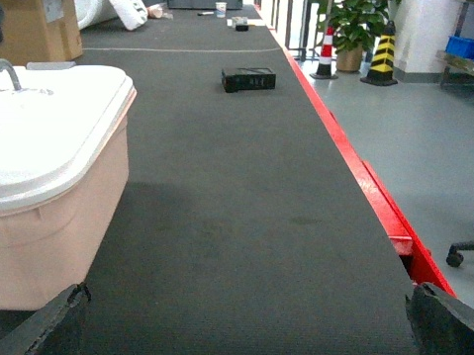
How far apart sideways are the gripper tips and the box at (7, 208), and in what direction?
Left 6.1in.
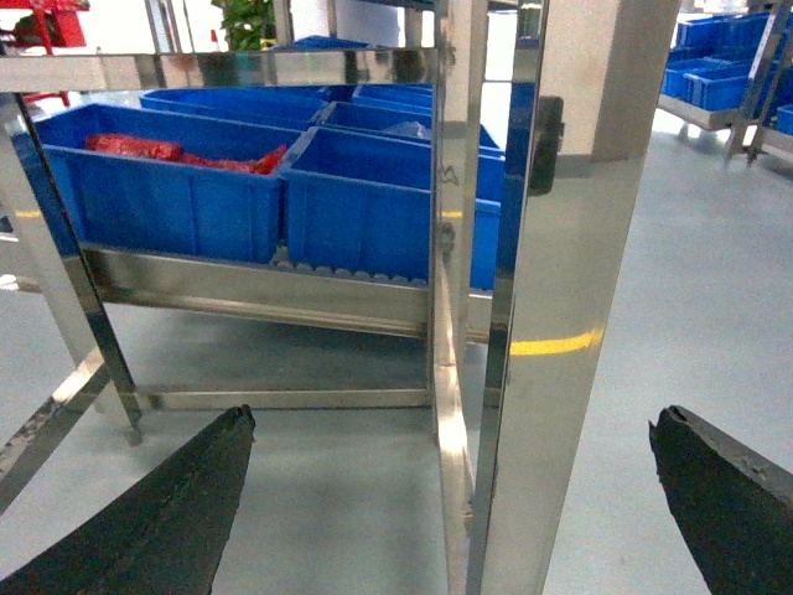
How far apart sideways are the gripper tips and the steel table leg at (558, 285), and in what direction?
Right 1.8in.
